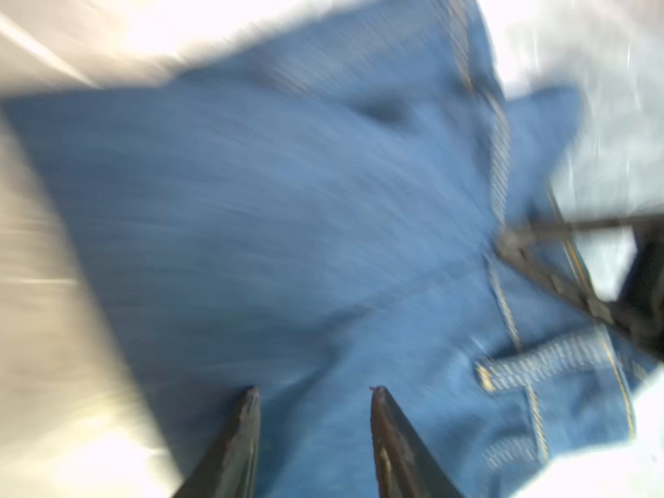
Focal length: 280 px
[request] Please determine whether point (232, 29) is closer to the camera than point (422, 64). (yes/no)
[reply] Yes
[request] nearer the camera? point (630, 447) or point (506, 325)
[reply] Point (506, 325)
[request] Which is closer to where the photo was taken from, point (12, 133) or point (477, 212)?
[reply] Point (12, 133)
